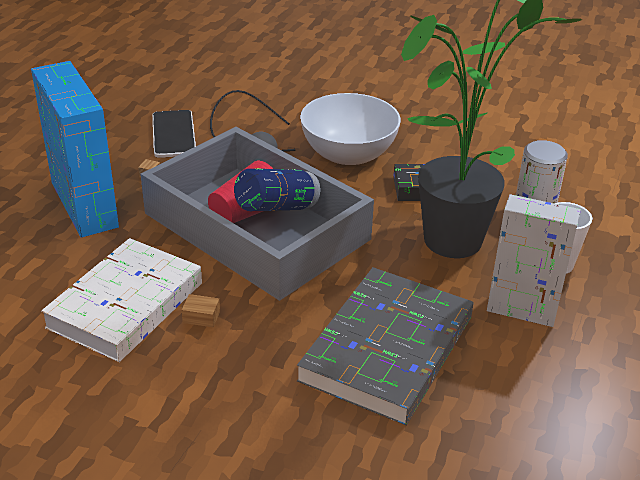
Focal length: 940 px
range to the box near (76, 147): 4.4 feet.
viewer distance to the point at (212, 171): 5.0 feet.
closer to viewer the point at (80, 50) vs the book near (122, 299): The book near (122, 299).
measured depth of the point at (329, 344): 4.0 feet.
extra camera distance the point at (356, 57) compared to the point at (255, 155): 1.3 feet.
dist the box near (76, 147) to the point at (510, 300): 2.1 feet.
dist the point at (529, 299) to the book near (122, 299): 1.8 feet.
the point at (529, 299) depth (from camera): 4.2 feet.
